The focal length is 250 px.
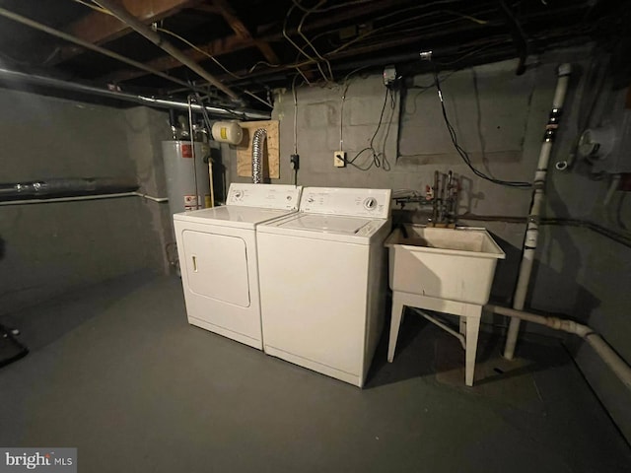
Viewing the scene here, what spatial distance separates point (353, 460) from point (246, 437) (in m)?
0.53

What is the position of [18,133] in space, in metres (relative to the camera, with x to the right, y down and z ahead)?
(-2.60, -0.90, 2.22)

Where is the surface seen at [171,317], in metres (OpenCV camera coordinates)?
(-1.30, 0.73, 2.28)

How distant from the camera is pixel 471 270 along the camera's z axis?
4.59ft

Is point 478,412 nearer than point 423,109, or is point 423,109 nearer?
point 478,412

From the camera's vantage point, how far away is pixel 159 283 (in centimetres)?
296

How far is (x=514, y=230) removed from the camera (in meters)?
1.90

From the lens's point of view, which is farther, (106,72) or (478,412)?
(106,72)

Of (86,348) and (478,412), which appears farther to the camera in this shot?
(86,348)

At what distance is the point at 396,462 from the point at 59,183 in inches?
135

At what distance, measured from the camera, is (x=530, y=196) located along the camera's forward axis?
1.82m

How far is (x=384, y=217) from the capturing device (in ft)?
5.86

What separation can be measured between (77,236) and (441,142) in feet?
11.9

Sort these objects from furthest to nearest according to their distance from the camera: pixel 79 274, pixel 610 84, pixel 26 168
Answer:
pixel 79 274, pixel 26 168, pixel 610 84

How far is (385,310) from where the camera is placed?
2.14m

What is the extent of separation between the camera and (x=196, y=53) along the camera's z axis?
6.17ft

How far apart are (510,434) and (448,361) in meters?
0.51

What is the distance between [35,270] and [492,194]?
4.10m

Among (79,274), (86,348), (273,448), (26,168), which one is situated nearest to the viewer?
(273,448)

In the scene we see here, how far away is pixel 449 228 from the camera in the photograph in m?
1.92

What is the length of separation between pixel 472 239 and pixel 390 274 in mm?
739

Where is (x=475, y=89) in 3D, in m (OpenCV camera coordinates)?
(1.17, -1.07, 1.85)

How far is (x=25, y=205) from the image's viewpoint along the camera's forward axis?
231cm
